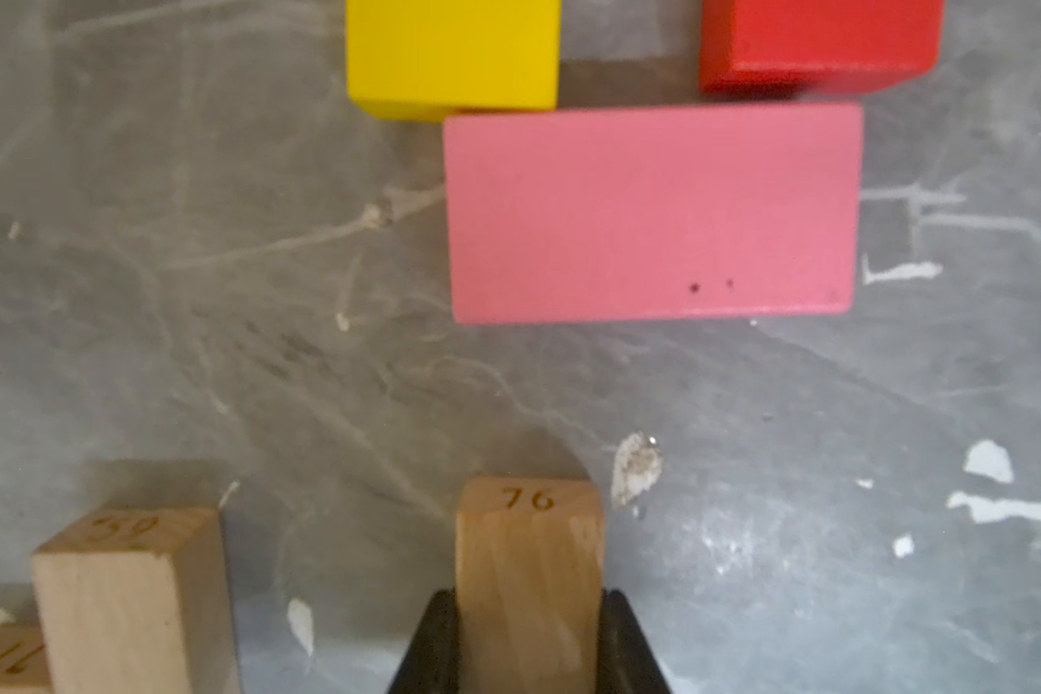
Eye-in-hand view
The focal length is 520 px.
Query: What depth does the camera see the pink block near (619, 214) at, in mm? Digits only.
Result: 76
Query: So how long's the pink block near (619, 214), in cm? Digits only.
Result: 5.9
